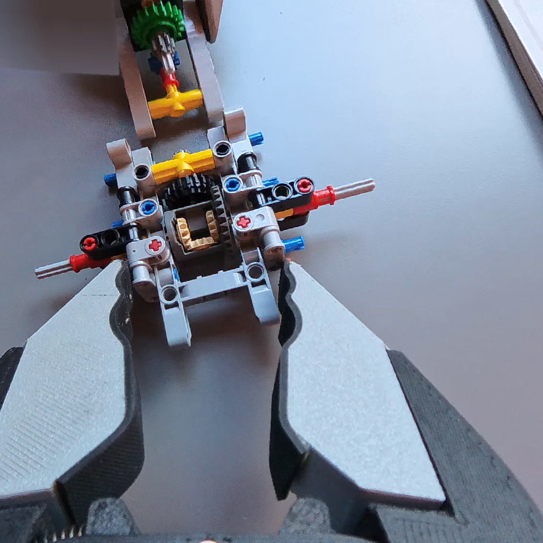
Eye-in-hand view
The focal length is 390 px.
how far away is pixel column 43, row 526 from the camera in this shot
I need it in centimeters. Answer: Roughly 5.1 centimeters from the viewpoint.
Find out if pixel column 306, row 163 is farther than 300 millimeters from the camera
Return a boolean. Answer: False
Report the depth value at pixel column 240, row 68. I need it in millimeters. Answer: Depth: 194 millimeters.
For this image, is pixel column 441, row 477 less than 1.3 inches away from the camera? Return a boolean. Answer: False
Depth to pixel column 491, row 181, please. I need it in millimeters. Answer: About 186 millimeters.
